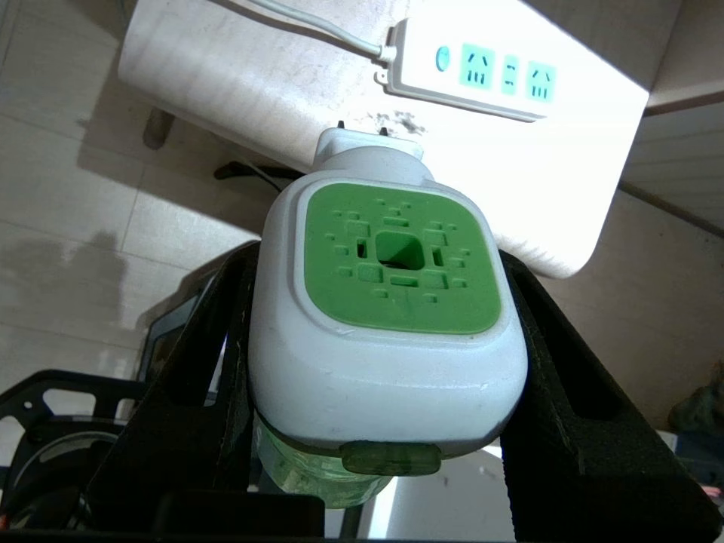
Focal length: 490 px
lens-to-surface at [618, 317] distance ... 158.4 centimetres
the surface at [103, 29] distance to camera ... 95.8 centimetres
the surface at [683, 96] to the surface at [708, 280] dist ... 151.3 centimetres
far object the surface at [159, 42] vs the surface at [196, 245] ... the surface at [196, 245]
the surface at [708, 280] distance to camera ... 169.9 centimetres
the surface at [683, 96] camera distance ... 47.2 centimetres
